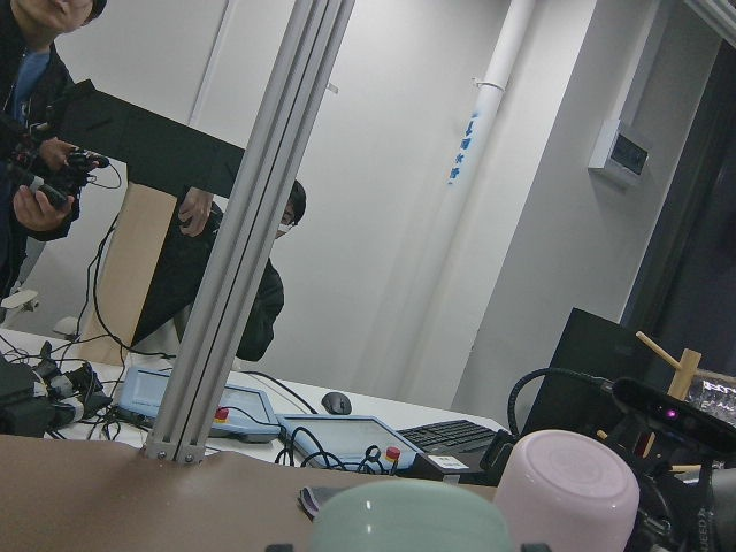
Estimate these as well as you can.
### What margin of depth does the point at 403,159 have over the point at 178,21? Tell me briefly.
The point at 403,159 sits deeper in the scene than the point at 178,21, by 53cm.

### What margin of depth does the point at 604,215 have over the point at 542,484? Tell me briefly.
The point at 604,215 sits deeper in the scene than the point at 542,484, by 252cm.

### What margin of depth does the point at 192,214 have over the point at 120,237? Tell me briefly.
The point at 192,214 sits deeper in the scene than the point at 120,237, by 18cm.

